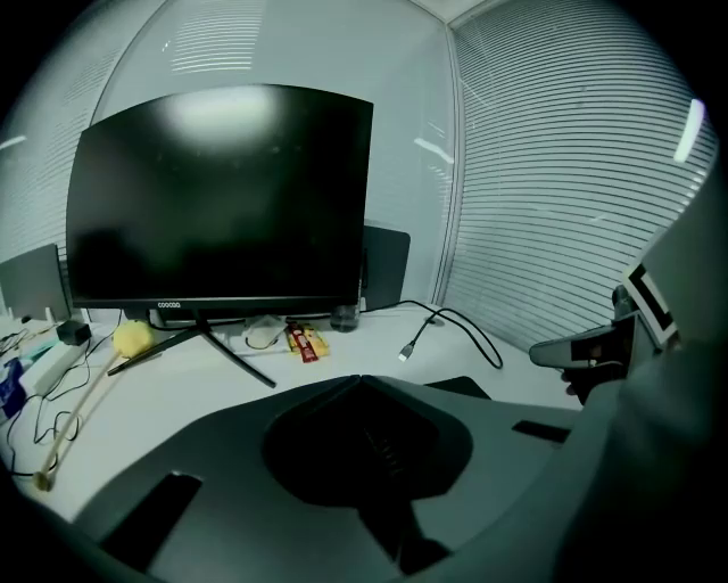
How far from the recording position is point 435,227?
56.9cm

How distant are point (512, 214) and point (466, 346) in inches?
16.71

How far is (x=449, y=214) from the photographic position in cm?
56.8

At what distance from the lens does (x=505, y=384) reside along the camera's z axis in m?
0.244

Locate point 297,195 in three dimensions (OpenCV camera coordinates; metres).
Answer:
(-0.088, -0.131, 0.204)

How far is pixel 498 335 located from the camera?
0.464 m

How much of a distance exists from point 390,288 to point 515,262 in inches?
15.55

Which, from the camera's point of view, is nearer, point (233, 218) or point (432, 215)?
point (233, 218)

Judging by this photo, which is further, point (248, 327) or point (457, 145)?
point (457, 145)

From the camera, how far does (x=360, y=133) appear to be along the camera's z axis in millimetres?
206

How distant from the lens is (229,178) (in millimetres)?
161

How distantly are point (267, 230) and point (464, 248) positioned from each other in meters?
0.629

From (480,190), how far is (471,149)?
179 millimetres

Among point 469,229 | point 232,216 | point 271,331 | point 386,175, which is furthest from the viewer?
point 469,229

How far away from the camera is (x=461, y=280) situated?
23.49 inches

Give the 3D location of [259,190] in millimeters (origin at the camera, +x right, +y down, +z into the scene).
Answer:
(-133, -132, 183)

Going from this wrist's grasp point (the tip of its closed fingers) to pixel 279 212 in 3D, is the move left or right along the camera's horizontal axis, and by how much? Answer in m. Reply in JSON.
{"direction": "left", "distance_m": 0.119}

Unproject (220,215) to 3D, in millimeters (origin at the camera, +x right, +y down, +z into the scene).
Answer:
(-182, -98, 170)

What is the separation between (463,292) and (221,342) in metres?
0.722

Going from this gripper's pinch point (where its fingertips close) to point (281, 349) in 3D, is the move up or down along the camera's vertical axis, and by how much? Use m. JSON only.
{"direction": "down", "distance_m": 0.041}

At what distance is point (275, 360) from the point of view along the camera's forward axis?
24.9cm

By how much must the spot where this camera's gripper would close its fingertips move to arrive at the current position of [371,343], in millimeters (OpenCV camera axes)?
(9, 51, 231)

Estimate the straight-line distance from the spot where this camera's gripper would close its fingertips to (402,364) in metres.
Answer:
0.202

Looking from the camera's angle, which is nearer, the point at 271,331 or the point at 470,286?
the point at 271,331

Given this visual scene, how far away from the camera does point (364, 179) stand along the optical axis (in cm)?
23.7

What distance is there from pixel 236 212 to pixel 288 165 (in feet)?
0.301

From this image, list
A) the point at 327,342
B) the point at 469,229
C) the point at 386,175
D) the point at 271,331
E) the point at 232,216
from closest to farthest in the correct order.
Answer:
the point at 232,216 < the point at 271,331 < the point at 327,342 < the point at 386,175 < the point at 469,229
